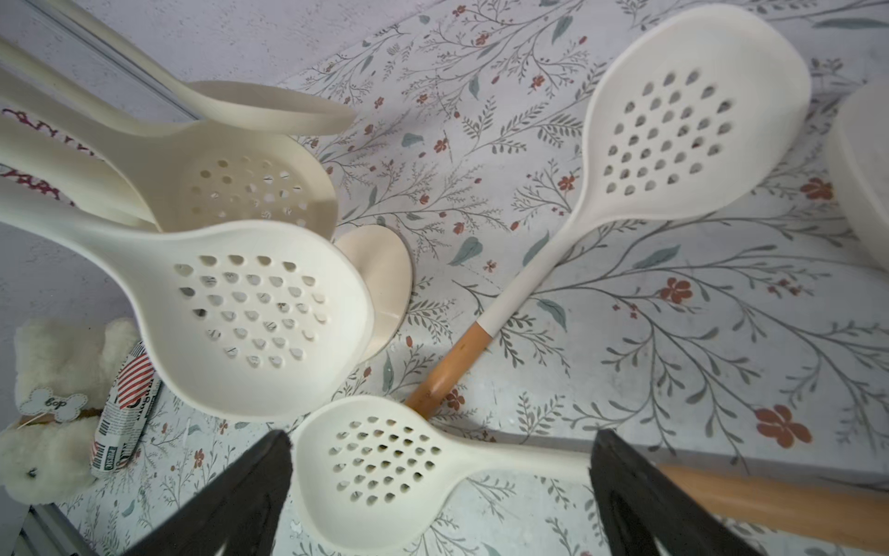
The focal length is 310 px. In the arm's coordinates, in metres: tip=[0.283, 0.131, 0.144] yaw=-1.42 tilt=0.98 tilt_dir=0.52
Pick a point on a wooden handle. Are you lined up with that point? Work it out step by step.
Wooden handle: at (748, 499)
Where the gripper would land if lowered vertically: (540, 436)
Offset right in the image ≈ 0.096 m
Offset up in the image ≈ -0.023 m
Image right, in the arm's axes = (cos(yaw), sin(yaw)) = (cos(-1.42), sin(-1.42)) = (0.150, -0.989)
Image up, in the arm's axes = (-sin(yaw), cos(yaw)) = (0.989, 0.150)
Move = offset right × image right + offset up × image up = 0.096 × (0.150, -0.989) + (-0.023) × (0.989, 0.150) = (-0.008, -0.098) m
New position = tip + move = (0.283, 0.131) + (-0.008, -0.098) = (0.275, 0.033) m
Length of the move = √((-0.008)² + (-0.098)²) = 0.098 m
Lined up (within 0.02 m)? 0.098 ≥ 0.02, so no
